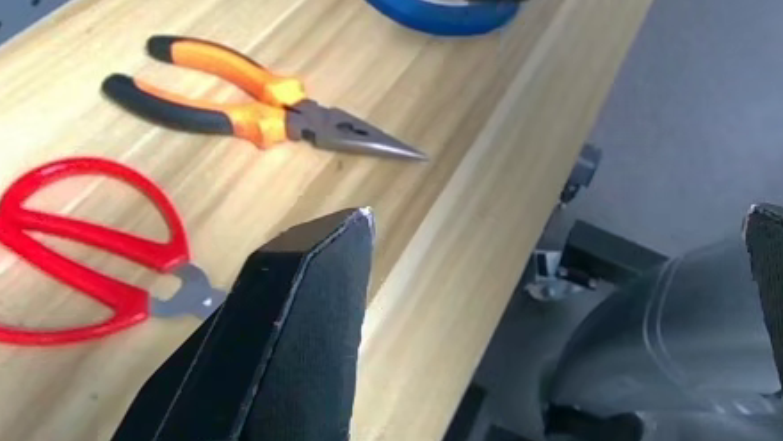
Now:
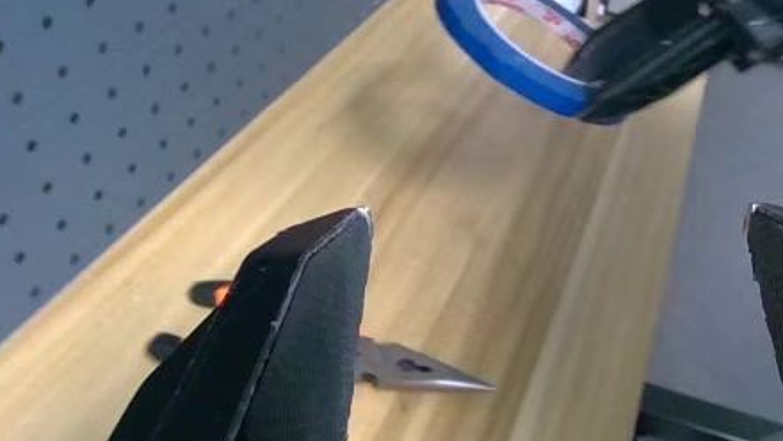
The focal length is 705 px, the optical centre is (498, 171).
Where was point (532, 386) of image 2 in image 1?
[464, 163]
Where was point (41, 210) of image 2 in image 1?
out of view
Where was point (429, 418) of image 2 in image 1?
[363, 177]
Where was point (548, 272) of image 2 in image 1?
[497, 70]
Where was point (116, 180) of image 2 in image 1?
out of view
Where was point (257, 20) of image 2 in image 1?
out of view
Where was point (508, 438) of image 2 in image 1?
[433, 202]
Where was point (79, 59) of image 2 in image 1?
out of view
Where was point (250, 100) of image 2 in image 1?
out of view
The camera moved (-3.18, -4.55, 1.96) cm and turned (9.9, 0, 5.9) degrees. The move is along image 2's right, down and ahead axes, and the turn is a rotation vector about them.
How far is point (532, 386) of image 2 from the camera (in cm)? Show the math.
In image 1: (464, 163)
Lens distortion: small
With the camera's turn undone = (464, 163) rotated by (-9.9, 0, -5.9) degrees = (469, 289)
Disparity in y = 289 − 386 = -97 px
Pixels from centre = 289 − 171 = 118 px
Depth = (focal length × move down − pixels from centre × move ahead) / disparity = (705 × (-4.55) − 118 × 1.96) / (-97) = (-3207.75 − 231.28) / (-97) = -3439.03 / (-97) = 35.5 cm
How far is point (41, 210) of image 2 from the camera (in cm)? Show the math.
In image 1: out of view, so can't triangulate
Depth by eye ≈ 32.2 cm
